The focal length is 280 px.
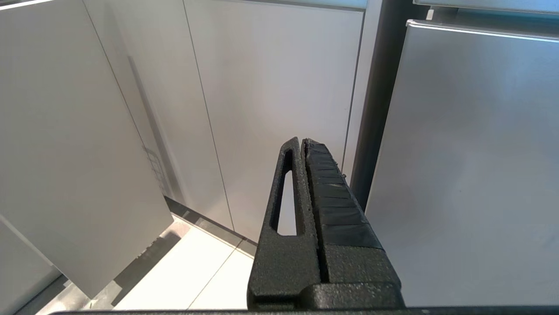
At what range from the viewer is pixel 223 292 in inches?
33.48

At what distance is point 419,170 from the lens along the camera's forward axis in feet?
1.12

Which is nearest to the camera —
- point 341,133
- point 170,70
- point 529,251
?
point 529,251

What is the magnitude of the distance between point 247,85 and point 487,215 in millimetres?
404

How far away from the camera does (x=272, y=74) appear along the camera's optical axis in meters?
0.47

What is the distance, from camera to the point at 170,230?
3.273 feet

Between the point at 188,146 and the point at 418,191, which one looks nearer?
the point at 418,191

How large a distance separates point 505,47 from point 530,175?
136 millimetres

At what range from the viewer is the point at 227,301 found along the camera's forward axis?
83.3 centimetres

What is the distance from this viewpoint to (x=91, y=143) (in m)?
0.60

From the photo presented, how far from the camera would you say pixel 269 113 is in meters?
0.52

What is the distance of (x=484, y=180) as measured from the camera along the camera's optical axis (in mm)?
309

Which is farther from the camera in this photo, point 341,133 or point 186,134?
point 186,134

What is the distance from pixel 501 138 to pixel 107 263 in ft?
2.90

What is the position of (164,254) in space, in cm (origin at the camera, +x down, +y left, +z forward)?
(31.9, 38.7, 93.8)

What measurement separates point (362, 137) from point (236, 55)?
9.98 inches

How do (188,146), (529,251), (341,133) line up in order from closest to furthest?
(529,251) → (341,133) → (188,146)

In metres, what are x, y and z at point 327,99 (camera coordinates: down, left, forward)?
(-0.095, -0.074, 0.444)

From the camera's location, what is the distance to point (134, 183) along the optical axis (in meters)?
0.73

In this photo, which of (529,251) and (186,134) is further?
(186,134)

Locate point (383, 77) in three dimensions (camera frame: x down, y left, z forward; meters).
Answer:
(-0.113, -0.142, 0.386)

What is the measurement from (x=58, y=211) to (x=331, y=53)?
2.061 feet

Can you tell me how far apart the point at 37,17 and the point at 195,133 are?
0.34 meters
